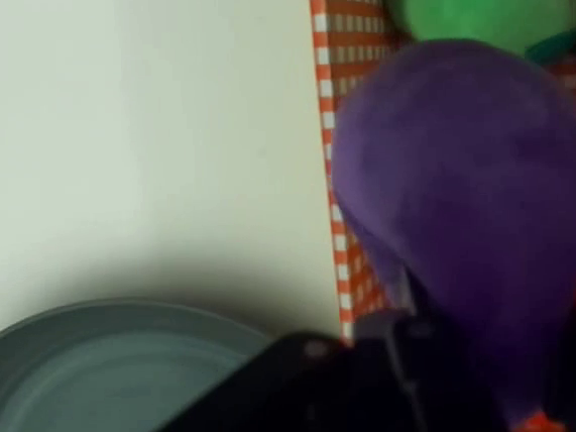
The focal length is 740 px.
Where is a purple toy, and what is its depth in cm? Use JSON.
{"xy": [472, 163], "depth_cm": 14.2}
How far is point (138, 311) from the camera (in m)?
0.349
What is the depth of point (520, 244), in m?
0.138
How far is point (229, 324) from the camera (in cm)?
34.6
